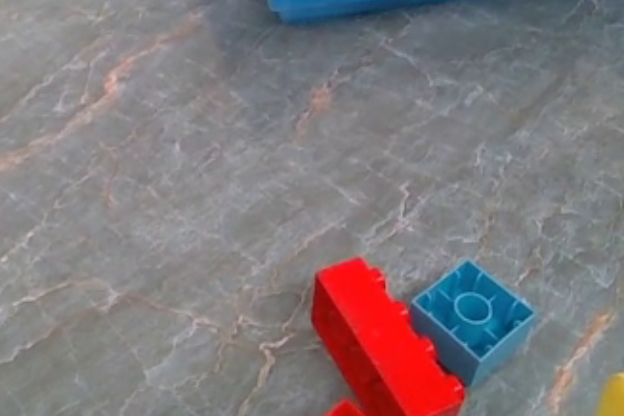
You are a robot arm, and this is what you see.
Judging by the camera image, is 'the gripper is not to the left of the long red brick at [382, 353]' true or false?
false
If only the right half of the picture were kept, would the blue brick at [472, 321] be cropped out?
no
